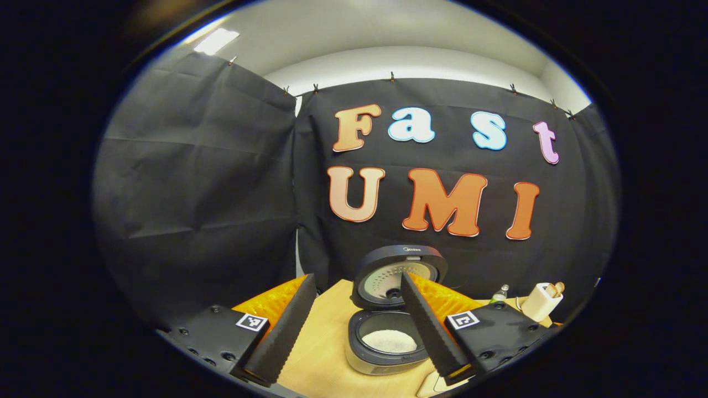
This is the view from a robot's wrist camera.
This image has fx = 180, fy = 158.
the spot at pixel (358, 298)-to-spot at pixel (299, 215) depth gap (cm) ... 72
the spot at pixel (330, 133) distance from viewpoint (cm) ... 97
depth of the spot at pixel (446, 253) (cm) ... 69
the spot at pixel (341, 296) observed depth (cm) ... 73
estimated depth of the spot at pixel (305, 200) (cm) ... 107
